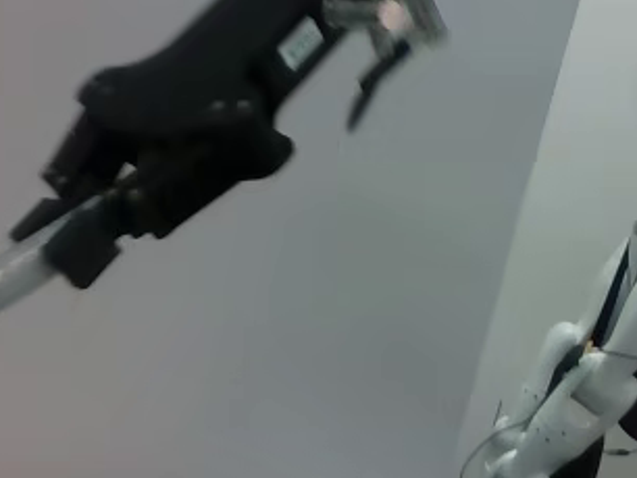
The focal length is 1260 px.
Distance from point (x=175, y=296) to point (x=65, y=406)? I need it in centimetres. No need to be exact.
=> 10 cm
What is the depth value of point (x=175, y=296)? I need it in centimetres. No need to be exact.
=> 83 cm
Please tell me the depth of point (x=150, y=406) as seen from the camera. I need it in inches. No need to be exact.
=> 33 in
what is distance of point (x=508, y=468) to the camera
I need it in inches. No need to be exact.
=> 77 in
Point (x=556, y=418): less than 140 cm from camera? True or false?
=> false
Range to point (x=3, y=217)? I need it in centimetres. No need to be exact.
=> 84 cm
